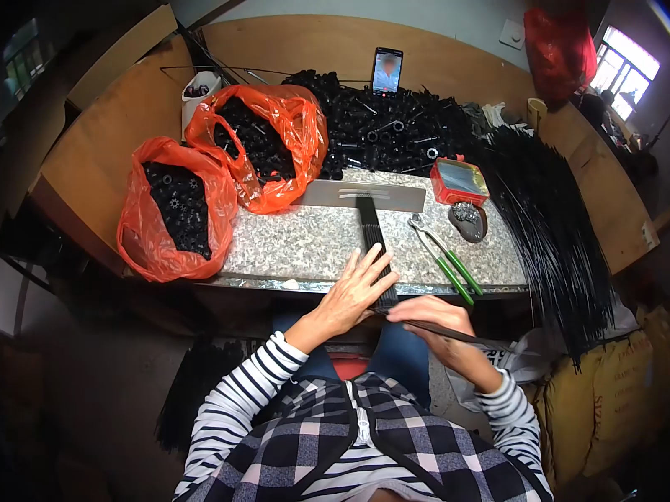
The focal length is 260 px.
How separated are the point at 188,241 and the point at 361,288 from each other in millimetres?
309

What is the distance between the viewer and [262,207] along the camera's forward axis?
0.47m

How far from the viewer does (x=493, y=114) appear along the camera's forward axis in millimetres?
615

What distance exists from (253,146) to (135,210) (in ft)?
0.89

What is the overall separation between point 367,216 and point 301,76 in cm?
44.6

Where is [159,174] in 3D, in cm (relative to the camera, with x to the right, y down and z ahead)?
(-36.3, -15.9, 42.4)

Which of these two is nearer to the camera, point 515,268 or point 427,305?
point 427,305

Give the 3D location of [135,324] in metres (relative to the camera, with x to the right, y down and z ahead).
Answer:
(-0.943, 0.343, 0.906)

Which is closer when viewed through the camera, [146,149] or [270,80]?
[146,149]

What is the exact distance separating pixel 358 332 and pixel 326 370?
0.52 metres

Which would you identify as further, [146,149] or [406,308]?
[146,149]

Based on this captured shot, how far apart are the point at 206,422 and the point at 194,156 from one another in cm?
40.7

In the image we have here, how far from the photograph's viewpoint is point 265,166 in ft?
1.63

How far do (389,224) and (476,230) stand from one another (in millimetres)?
199

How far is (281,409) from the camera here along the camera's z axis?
1.482ft

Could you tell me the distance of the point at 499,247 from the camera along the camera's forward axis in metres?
0.48

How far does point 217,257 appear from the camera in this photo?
14.82 inches

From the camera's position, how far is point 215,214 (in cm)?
39.3

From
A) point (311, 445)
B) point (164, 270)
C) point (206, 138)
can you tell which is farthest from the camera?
point (206, 138)

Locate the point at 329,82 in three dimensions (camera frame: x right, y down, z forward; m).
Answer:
(-0.018, -0.445, 0.576)

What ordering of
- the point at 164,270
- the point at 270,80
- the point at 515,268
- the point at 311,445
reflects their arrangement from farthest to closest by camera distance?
the point at 270,80 → the point at 515,268 → the point at 164,270 → the point at 311,445

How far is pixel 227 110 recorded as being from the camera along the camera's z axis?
45.8 cm

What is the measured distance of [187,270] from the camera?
36.8 centimetres
